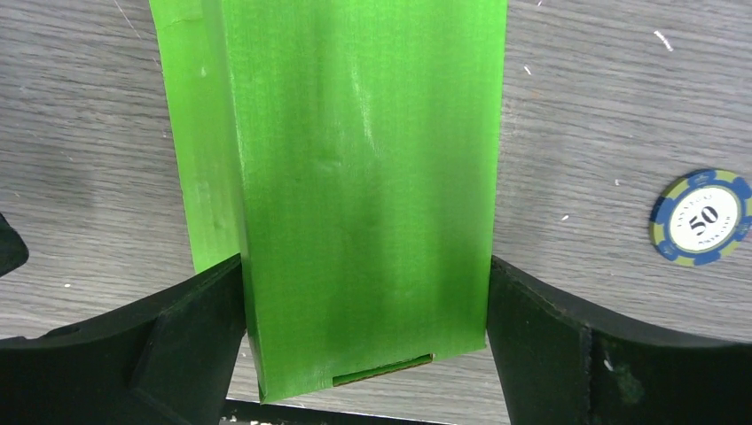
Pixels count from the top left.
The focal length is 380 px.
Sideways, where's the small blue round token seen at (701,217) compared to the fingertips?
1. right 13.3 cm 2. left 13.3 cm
1. right 13.3 cm
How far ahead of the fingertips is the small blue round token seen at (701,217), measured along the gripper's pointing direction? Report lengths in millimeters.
14 mm
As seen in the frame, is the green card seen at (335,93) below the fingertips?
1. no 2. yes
1. no
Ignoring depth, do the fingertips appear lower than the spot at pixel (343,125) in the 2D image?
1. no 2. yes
2. yes
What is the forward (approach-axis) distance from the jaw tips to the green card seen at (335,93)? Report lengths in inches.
0.2 in
